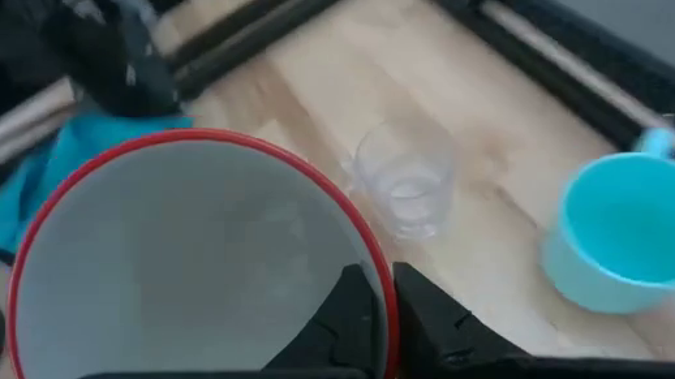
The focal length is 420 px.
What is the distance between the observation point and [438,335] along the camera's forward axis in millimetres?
67

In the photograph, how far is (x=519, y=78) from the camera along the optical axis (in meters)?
0.424

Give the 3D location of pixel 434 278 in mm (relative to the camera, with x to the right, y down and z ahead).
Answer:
(81, 74, 352)

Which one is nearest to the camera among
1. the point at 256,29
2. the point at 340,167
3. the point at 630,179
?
the point at 630,179

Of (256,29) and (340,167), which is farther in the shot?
(256,29)

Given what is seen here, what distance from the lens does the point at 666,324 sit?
0.968 feet

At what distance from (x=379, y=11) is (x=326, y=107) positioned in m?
0.150

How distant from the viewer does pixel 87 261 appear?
0.364 feet

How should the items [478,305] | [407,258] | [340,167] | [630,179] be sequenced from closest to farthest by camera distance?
[630,179] → [478,305] → [407,258] → [340,167]

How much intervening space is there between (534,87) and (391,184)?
168mm

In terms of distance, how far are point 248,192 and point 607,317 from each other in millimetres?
310

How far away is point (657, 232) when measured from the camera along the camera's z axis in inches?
10.85

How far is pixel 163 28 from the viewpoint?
0.612 meters

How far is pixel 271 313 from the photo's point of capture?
11.9 centimetres

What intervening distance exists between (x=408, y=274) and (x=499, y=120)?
0.349 meters

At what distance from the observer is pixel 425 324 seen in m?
0.071

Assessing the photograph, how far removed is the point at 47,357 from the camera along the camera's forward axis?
0.104 m

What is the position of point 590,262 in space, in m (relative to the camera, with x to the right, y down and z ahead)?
(0.148, 0.043, 0.247)

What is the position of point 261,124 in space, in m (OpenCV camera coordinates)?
(-0.087, -0.074, 0.483)

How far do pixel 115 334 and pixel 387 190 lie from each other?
31.0cm

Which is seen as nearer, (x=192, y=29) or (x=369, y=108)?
(x=369, y=108)

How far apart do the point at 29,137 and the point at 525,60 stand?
0.619m
